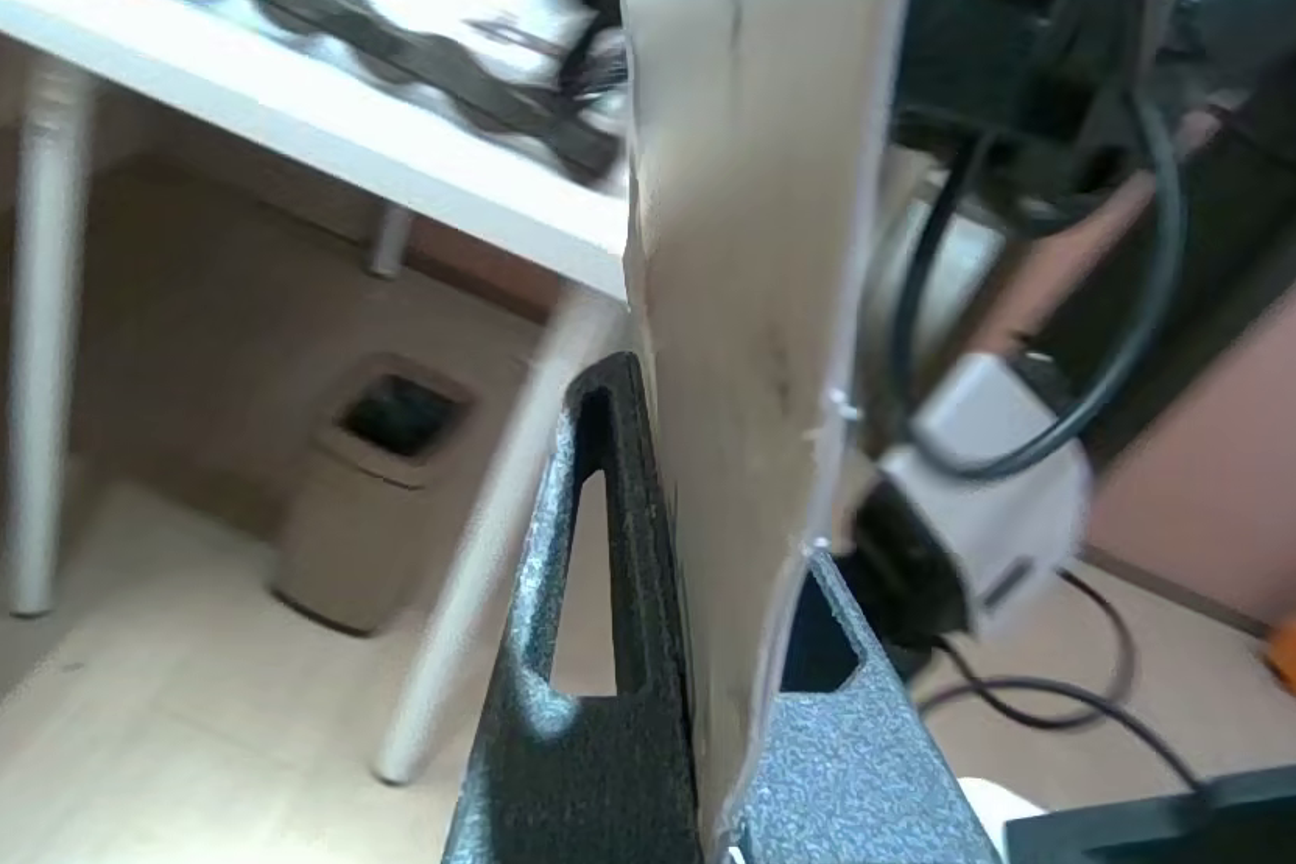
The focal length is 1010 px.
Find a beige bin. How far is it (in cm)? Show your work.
Pixel: (360, 530)
Opposite edges: (325, 623), (420, 366)
Size in pixels = √((420 − 325)² + (623 − 366)²) = 274 px
Physical size ≈ 34.7 cm
Distance from the camera = focal length × physical size / size in pixels = 1010 × 34.7 / 274 = 127.9 cm
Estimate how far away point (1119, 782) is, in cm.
159.0
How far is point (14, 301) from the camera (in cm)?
99.4
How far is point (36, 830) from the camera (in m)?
0.972
